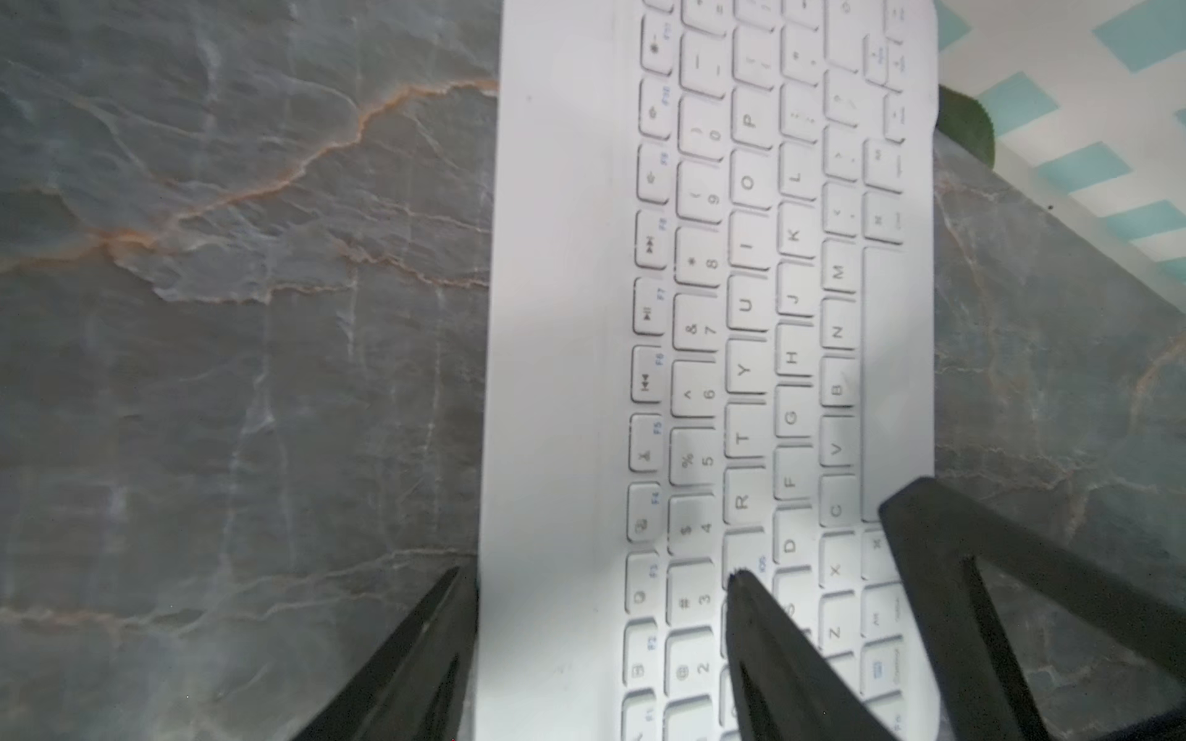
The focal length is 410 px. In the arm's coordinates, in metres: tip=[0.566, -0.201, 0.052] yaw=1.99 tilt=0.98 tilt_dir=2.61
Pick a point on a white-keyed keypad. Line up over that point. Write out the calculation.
White-keyed keypad: at (772, 181)
Going straight down, the gripper lands at: (571, 582)
Error right in the picture ≈ 0.051 m
Error up in the picture ≈ 0.101 m
Picture right, in the arm's axes = (cos(yaw), sin(yaw)) = (cos(1.99), sin(1.99)) = (-0.407, 0.913)
Picture up, in the arm's axes = (-sin(yaw), cos(yaw)) = (-0.913, -0.407)
Move = error right × picture right + error up × picture up = 0.051 × (-0.407, 0.913) + 0.101 × (-0.913, -0.407) = (-0.113, 0.005) m
Target = tip + move = (0.566, -0.201) + (-0.113, 0.005) = (0.453, -0.196) m
Distance to move = √((-0.113)² + 0.005²) = 0.113 m
Lined up already (within 0.02 m)? 0.113 ≥ 0.02, so no
